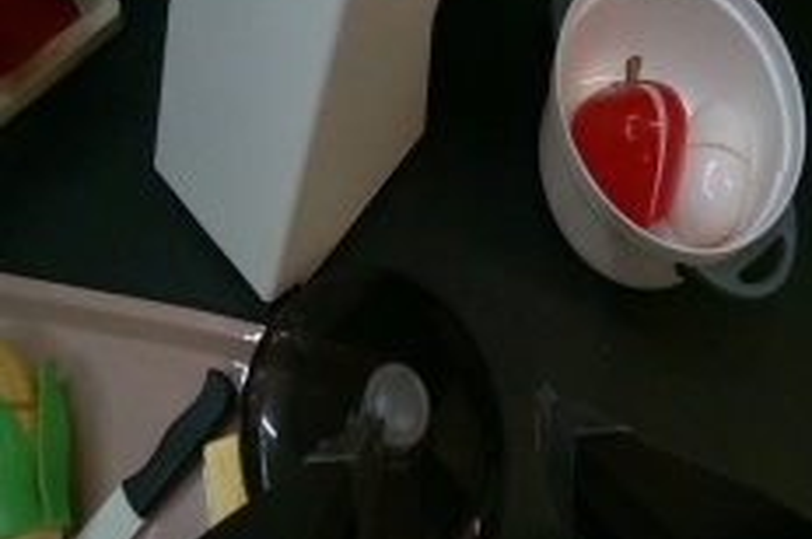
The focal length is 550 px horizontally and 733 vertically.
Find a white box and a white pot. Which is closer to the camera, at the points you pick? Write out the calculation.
White box: at (316, 71), depth ≈ 18.8 cm
White pot: at (600, 232), depth ≈ 26.0 cm
Depths: 18.8 < 26.0
Answer: white box
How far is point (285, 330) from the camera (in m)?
0.23
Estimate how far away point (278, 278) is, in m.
0.24
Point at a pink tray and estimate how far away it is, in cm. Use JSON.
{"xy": [106, 365], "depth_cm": 24.8}
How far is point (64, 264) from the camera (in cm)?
25.8
